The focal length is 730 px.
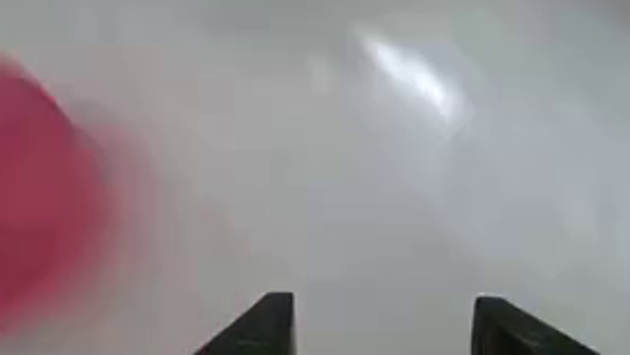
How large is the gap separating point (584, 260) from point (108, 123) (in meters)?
0.22

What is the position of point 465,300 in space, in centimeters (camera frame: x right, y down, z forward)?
(6.5, 5.3, 30.9)

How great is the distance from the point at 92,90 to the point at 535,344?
0.29 m

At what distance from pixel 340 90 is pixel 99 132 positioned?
0.375 feet

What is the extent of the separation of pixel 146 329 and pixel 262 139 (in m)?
0.10

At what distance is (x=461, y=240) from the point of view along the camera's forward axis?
0.31 meters

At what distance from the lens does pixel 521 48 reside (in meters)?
0.32

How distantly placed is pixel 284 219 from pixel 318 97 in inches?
2.26

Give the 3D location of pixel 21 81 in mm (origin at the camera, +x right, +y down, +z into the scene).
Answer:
(-139, -45, 340)

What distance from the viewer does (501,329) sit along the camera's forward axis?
0.09m

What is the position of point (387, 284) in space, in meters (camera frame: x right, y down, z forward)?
(0.032, 0.047, 0.314)

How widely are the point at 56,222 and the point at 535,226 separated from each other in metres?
0.21

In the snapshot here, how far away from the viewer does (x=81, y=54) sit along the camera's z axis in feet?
1.12

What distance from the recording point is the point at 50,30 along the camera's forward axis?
346 mm

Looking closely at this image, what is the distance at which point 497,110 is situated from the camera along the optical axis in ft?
1.04

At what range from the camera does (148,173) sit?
33.2 cm

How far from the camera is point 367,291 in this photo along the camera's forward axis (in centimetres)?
31.4

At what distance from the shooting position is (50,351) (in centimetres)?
32.7
